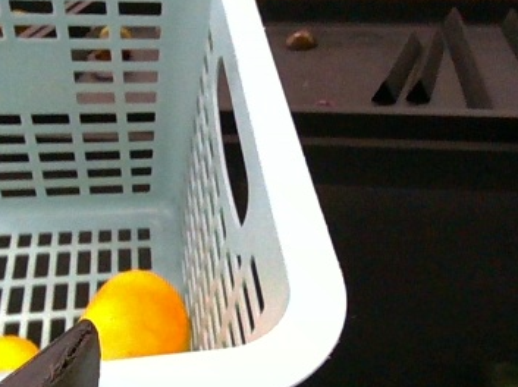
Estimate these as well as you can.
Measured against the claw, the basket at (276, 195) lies left.
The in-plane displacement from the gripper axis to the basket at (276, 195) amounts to 1.3 cm to the left and 2.9 cm down.
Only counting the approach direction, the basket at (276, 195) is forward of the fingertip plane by 10.8 cm.
